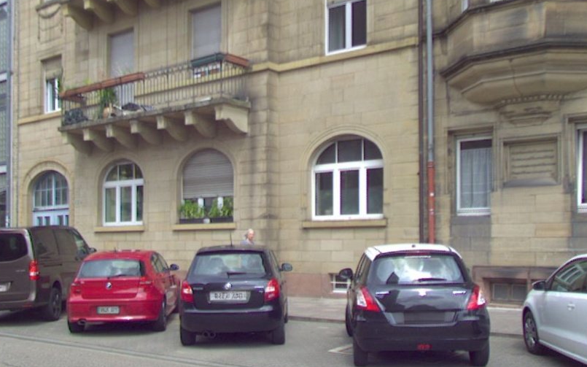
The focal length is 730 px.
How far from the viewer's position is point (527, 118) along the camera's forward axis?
14.2 metres

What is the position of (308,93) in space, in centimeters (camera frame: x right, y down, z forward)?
(32, -202, 1725)

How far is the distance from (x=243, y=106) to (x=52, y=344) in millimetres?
7850

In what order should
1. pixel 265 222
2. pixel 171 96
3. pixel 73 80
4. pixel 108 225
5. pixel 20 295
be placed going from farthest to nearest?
1. pixel 73 80
2. pixel 108 225
3. pixel 171 96
4. pixel 265 222
5. pixel 20 295

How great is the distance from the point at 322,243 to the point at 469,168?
3617 mm

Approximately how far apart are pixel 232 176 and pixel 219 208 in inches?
33.2

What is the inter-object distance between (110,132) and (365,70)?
7.24 m

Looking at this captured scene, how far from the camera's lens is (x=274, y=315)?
10604 millimetres

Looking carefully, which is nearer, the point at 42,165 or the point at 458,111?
the point at 458,111

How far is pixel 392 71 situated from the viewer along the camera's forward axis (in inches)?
629

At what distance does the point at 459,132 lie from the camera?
15.2 meters

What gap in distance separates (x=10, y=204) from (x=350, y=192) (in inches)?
519

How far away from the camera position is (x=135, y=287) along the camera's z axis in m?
12.0

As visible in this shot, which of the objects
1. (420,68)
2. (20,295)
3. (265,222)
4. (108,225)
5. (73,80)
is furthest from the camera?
(73,80)

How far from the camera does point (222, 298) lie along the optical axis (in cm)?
1064

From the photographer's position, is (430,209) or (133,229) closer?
(430,209)

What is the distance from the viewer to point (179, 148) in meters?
19.1

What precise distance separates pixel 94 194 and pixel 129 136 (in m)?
2.43

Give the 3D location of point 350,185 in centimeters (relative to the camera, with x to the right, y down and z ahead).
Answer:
(130, 7, 1721)

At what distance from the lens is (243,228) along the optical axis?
17.6 m

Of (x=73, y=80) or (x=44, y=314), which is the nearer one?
(x=44, y=314)

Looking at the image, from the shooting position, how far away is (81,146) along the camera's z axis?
21.0 meters

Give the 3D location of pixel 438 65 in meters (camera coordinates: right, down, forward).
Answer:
(2.93, -2.33, 15.40)
